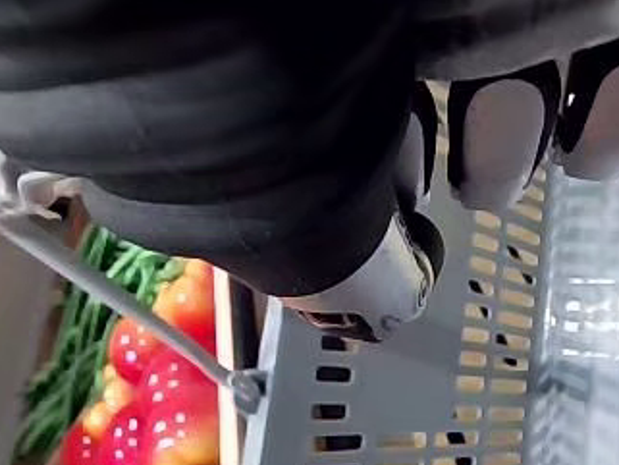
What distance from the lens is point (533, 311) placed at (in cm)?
31.2

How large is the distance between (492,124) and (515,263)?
0.783ft

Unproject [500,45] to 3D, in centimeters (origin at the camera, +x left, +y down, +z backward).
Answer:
(-2.3, -2.3, -7.0)

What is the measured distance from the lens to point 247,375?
234 millimetres

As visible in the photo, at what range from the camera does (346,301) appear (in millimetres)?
92

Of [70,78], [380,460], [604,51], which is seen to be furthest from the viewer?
[380,460]

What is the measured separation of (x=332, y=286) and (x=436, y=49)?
36mm

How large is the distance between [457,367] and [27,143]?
0.253m

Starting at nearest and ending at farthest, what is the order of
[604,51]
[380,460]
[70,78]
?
1. [70,78]
2. [604,51]
3. [380,460]

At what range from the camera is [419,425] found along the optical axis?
268 millimetres

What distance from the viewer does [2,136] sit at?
6.7cm

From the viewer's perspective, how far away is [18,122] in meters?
0.064

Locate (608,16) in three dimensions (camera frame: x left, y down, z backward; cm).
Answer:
(-3.3, -2.4, -6.2)

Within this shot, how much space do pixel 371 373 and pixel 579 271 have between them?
0.139m

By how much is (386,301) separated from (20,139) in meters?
0.057

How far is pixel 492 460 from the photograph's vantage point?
292mm

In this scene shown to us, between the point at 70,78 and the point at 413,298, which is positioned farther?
the point at 413,298

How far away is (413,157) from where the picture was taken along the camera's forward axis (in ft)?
0.296

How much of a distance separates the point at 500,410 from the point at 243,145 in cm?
27.9

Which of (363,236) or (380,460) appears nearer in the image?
(363,236)

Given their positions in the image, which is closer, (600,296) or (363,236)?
(363,236)

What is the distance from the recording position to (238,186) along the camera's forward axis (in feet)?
0.225

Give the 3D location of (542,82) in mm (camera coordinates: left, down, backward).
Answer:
(-34, -22, -83)
